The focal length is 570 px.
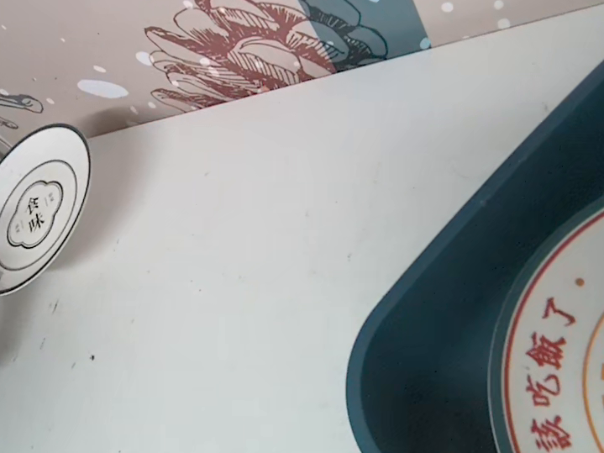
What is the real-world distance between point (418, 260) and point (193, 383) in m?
0.21

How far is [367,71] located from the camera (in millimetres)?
476

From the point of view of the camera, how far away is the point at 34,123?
72.2cm

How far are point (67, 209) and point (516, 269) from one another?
17.06 inches

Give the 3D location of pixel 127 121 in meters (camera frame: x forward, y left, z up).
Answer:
(0.666, 0.214, 0.119)

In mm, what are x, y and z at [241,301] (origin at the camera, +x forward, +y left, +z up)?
(426, 48, -53)

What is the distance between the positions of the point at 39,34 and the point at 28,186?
15.3 centimetres

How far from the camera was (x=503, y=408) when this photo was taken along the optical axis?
244 millimetres

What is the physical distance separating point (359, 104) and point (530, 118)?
0.443 ft

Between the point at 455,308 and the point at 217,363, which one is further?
the point at 217,363

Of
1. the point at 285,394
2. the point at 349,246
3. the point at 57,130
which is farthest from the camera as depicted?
the point at 57,130

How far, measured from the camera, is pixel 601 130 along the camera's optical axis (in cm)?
29.3

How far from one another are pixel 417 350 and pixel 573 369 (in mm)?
71

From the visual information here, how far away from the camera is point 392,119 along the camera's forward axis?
43.7 centimetres

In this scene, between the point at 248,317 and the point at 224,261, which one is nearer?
the point at 248,317

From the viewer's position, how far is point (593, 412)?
0.24 m

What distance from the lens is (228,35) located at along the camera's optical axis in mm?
519

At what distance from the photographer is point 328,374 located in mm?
361

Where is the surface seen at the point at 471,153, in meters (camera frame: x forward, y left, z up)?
(0.387, -0.109, 0.045)

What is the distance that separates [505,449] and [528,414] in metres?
0.02

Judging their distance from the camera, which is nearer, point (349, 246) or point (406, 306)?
point (406, 306)

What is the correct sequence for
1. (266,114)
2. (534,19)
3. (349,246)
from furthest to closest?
(266,114) → (534,19) → (349,246)

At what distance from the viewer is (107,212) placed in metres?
0.58
